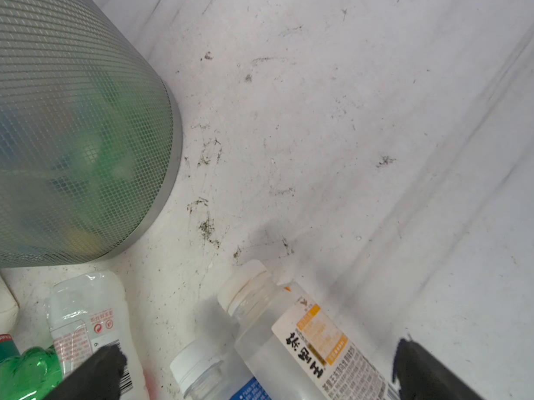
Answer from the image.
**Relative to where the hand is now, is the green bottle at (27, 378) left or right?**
Left.

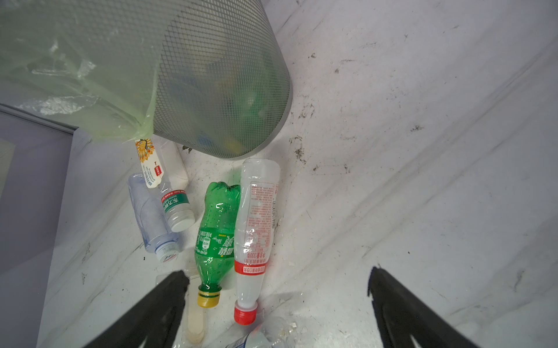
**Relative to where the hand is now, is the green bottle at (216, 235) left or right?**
Left.

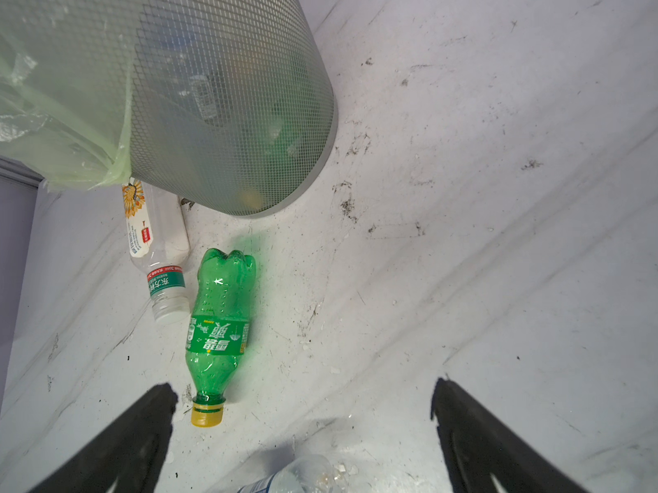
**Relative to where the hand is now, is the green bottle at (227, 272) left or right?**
Left.

